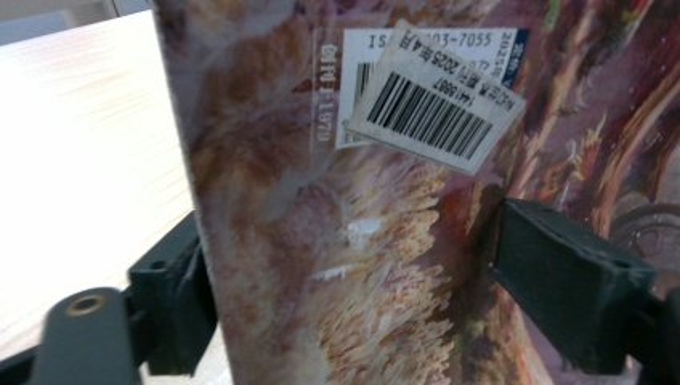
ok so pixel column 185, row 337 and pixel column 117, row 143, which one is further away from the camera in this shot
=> pixel column 117, row 143
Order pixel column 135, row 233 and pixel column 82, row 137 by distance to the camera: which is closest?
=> pixel column 135, row 233
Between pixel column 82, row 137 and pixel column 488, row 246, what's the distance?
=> 25.3 centimetres
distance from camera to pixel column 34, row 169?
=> 20.2 centimetres
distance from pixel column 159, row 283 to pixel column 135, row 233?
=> 12.9 centimetres
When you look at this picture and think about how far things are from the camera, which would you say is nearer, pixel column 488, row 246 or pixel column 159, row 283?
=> pixel column 159, row 283
